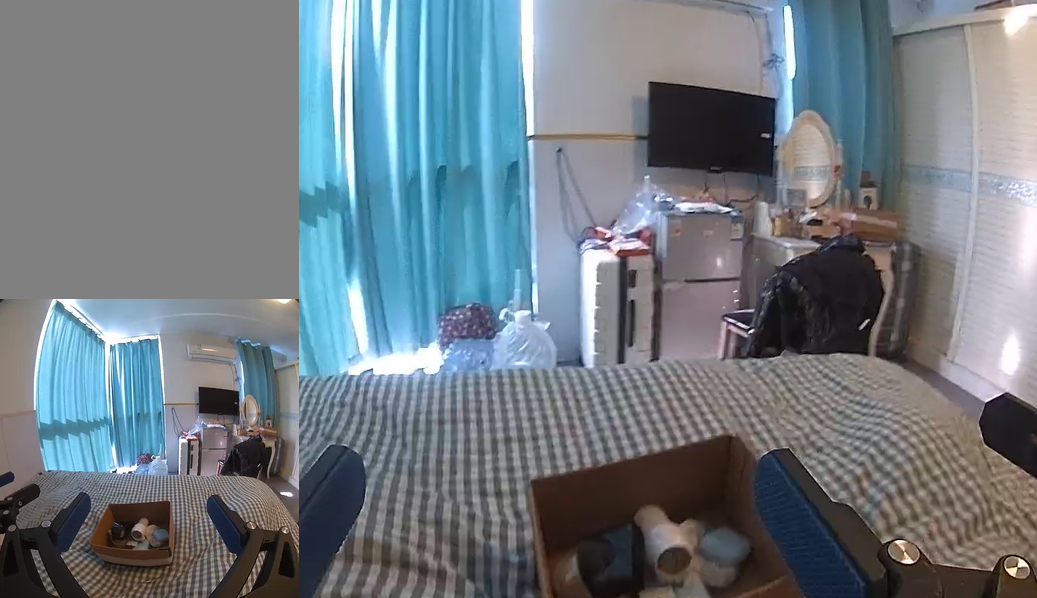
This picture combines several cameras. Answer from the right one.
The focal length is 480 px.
What distance separates the small fridge near (697, 283) from the camera? Report lengths in centimetres. Reply in plain English.
Looks like 218 cm.

Determine whether the white bottle near (666, 541) or the black jacket near (817, 305) is closer to the camera. Reply in plain English.
Pretty sure it's the white bottle.

Find the distance between the checked bed near (423, 429) and the camera. Report lengths in centimetres. Reply in plain English.
Around 58 cm.

